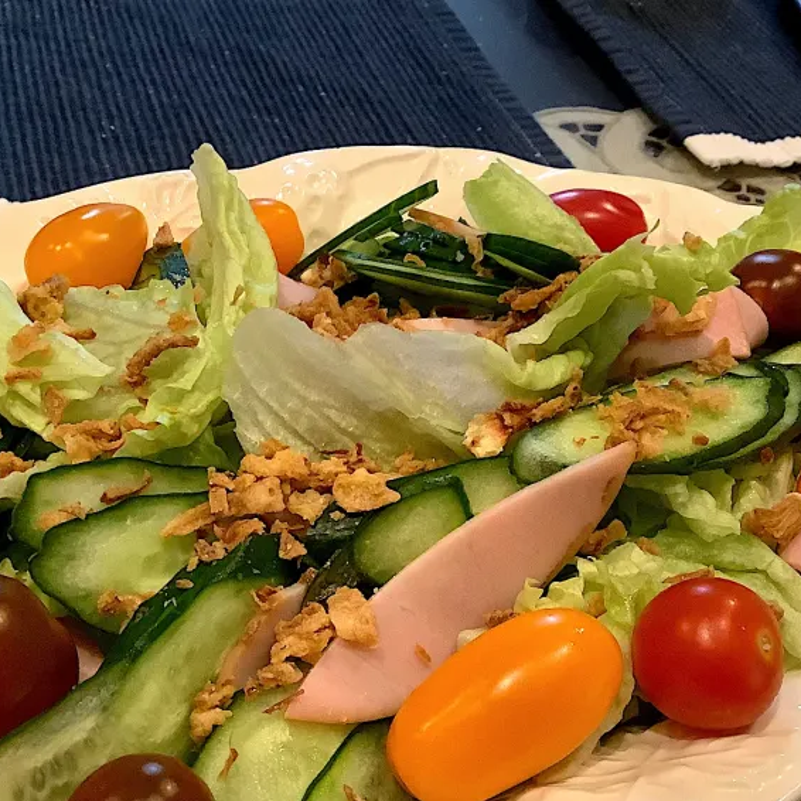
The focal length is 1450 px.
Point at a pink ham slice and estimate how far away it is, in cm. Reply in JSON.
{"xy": [460, 590], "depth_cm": 22.7}
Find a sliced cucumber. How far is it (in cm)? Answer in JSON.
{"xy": [74, 743], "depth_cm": 20.7}
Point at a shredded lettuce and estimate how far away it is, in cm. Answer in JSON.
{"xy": [728, 561], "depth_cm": 24.1}
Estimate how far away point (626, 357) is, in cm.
26.6
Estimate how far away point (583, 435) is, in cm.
24.0
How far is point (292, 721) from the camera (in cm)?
21.5
